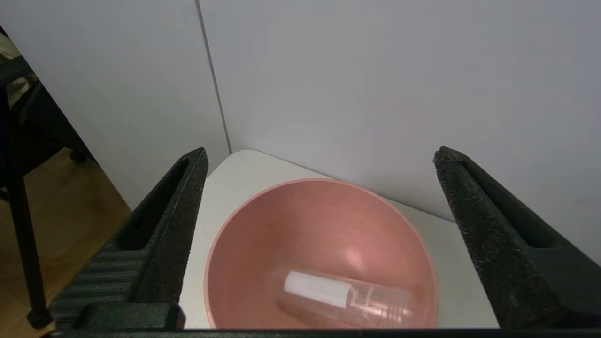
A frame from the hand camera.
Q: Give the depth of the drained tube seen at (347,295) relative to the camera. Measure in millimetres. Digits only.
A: 208
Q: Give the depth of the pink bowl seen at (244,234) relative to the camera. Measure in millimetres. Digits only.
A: 241
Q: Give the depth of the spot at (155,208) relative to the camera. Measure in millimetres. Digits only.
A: 87
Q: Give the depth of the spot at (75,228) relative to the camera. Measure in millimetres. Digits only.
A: 1230
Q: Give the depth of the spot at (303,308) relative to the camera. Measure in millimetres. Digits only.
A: 237
